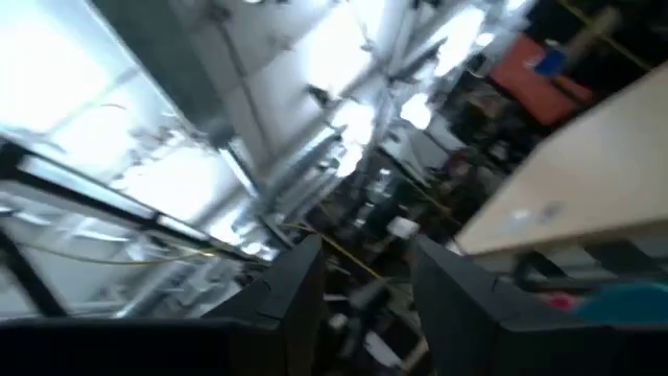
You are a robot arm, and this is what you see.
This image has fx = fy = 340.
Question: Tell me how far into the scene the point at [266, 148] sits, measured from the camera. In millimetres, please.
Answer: 3672 mm

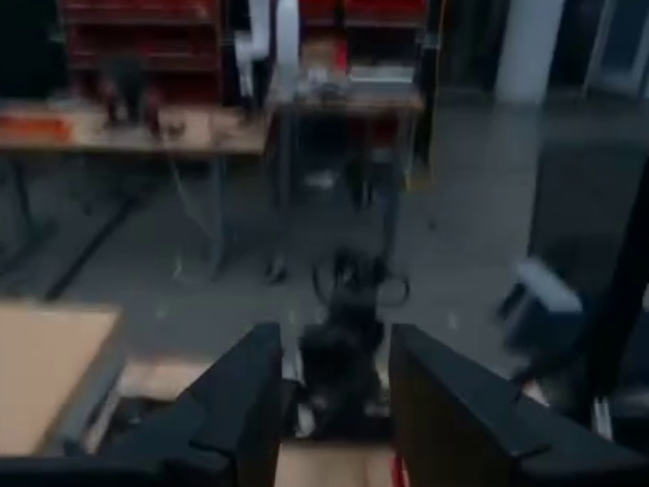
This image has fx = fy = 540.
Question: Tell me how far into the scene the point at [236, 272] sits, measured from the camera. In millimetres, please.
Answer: 2572 mm

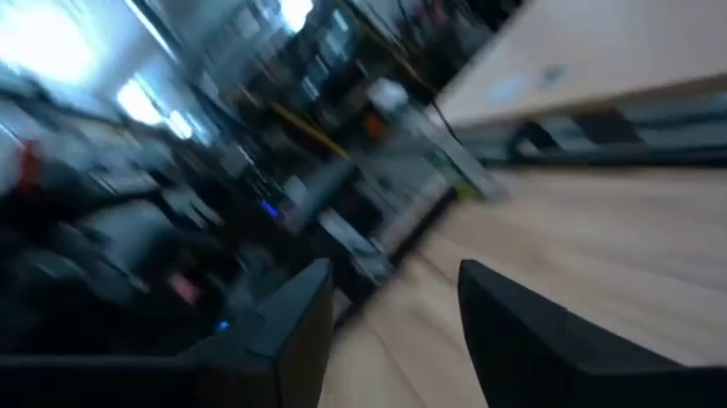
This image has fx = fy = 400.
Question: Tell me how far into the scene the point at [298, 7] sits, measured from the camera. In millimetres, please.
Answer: 4100 mm

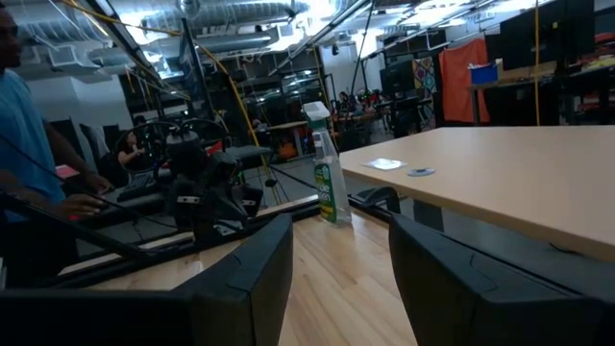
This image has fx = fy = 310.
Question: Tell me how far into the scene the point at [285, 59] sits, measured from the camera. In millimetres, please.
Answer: 5165 mm

